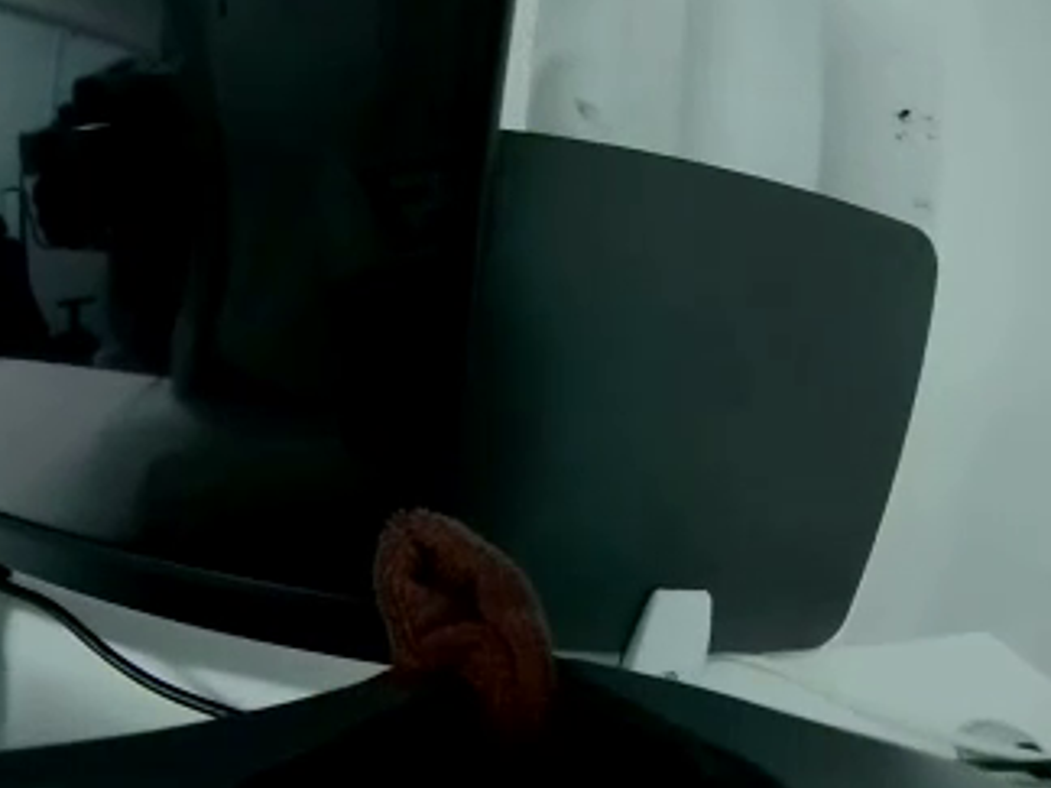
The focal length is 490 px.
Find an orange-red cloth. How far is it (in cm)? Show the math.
Location: (462, 604)
Edge pixels: (375, 569), (555, 671)
Size in pixels = √((555 − 375)² + (671 − 569)²) = 207 px
Real size ≈ 4.3 cm
Distance from the camera = focal length × real size ÷ size in pixels = 490 × 4.3 ÷ 207 = 10.2 cm
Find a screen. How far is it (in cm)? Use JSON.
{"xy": [702, 394], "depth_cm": 20.2}
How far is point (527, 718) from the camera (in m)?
0.09
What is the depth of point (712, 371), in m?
0.20
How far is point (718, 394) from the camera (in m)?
0.20
